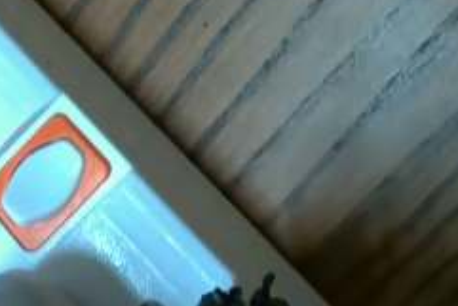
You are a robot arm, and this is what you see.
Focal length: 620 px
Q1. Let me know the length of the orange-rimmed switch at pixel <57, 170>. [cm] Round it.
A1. ~2 cm.

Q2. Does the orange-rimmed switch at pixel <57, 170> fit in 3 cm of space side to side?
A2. Yes.

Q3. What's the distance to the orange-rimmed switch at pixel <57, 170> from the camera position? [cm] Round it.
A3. ~11 cm.

